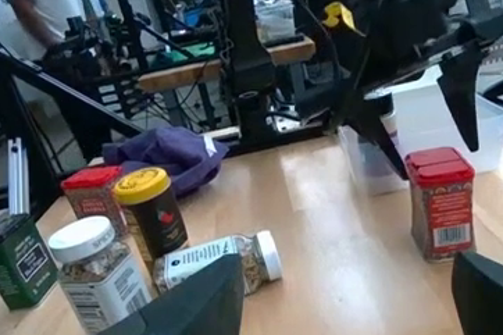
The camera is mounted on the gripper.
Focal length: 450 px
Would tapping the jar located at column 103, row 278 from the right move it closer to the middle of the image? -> no
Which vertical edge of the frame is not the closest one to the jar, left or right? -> right
